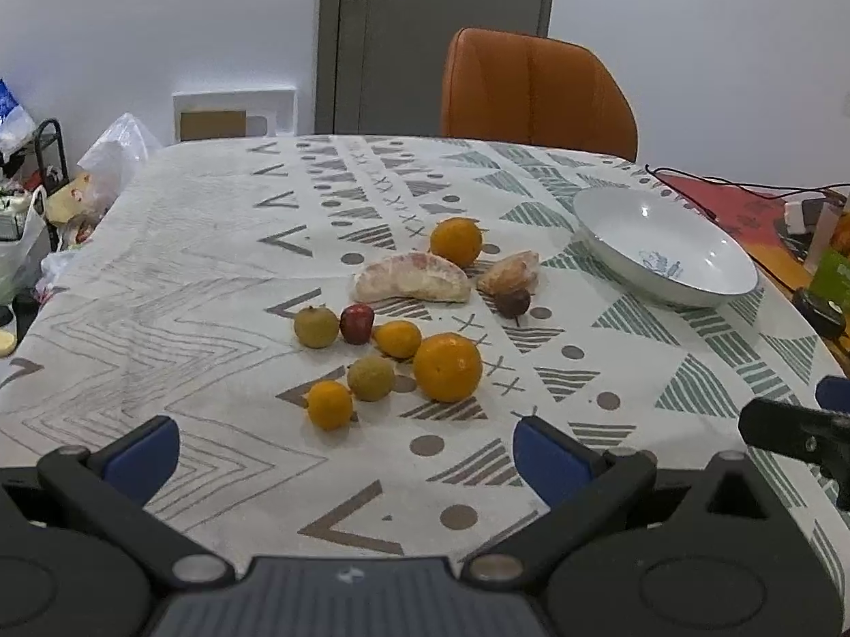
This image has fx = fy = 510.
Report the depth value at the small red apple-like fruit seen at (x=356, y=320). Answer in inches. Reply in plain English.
In this image, the depth of the small red apple-like fruit seen at (x=356, y=320) is roughly 12.7 in.
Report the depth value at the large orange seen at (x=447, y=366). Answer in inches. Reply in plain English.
In this image, the depth of the large orange seen at (x=447, y=366) is roughly 11.0 in.
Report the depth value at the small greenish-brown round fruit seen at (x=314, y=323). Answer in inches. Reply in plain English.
In this image, the depth of the small greenish-brown round fruit seen at (x=314, y=323) is roughly 12.4 in.
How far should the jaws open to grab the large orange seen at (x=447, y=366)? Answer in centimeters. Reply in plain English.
A gripper closing on the large orange seen at (x=447, y=366) needs an opening of about 4.0 cm.
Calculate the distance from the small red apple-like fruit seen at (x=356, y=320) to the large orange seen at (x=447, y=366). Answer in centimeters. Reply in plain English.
distance from the small red apple-like fruit seen at (x=356, y=320) to the large orange seen at (x=447, y=366) is roughly 7.1 cm
